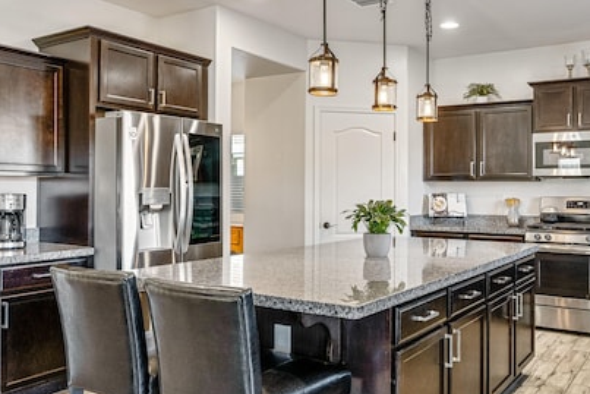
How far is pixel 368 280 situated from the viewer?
7.62ft

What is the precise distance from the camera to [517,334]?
342cm

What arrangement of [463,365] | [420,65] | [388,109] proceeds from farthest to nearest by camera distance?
[420,65] → [388,109] → [463,365]

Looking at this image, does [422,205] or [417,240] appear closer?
[417,240]

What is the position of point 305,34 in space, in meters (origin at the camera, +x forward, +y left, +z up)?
(5.41, -0.11, 1.59)

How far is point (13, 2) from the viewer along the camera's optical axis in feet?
13.3

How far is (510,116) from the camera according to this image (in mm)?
5554

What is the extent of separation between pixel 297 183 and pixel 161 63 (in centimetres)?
197

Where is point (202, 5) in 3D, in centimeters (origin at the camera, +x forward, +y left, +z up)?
(458, 74, 156)

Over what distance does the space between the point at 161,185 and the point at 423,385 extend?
237 centimetres

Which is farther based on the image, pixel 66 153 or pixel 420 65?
pixel 420 65

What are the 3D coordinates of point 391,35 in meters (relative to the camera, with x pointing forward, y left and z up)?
(5.32, -0.95, 1.57)

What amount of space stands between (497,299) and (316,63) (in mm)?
1633

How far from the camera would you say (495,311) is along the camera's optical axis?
119 inches

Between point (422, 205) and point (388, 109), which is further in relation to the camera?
point (422, 205)

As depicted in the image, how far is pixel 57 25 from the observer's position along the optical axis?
427 cm

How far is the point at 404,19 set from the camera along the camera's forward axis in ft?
15.7

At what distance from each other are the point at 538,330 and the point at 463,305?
289cm

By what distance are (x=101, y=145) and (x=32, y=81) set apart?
24.2 inches

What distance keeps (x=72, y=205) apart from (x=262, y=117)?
2.48 metres

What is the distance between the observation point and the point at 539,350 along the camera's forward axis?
4.38 meters

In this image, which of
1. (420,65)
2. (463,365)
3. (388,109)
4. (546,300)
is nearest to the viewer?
(463,365)

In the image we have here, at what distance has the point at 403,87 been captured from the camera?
5669 millimetres
